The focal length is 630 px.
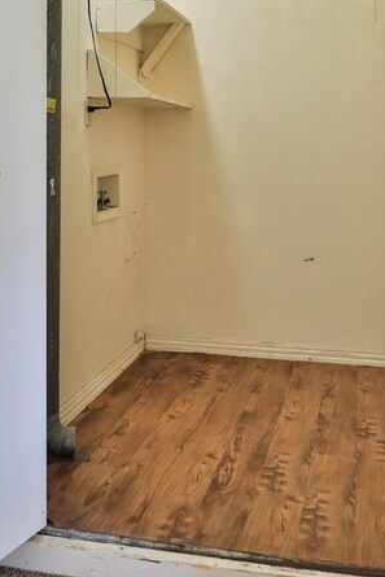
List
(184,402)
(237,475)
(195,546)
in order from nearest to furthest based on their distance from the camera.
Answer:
(195,546)
(237,475)
(184,402)

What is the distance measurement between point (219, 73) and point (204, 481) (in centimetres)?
212

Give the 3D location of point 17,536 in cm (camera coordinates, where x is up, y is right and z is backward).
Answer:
(-64, -46, -183)

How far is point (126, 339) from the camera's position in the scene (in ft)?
11.3

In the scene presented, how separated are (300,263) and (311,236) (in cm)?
16

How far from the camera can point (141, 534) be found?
1.97m

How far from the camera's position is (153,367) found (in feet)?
11.3

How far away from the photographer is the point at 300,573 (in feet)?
5.71

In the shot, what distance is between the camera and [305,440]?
260 cm

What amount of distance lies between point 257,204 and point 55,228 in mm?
1407

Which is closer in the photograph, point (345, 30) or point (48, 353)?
point (48, 353)

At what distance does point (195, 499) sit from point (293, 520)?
323 mm

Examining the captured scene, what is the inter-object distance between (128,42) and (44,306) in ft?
6.03

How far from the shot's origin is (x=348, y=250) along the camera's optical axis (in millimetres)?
3342

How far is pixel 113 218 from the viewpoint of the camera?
10.3 feet

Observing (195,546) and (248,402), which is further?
(248,402)

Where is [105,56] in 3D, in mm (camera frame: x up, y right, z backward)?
(1089, -407, -2824)

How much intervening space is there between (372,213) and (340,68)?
0.79 m

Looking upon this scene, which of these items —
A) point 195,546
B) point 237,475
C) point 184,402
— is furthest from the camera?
point 184,402

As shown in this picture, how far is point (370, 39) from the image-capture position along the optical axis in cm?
309

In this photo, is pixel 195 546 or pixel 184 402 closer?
pixel 195 546

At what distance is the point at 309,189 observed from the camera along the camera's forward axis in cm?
334

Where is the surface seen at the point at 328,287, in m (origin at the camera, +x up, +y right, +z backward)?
(0.02, 0.74, -3.41)
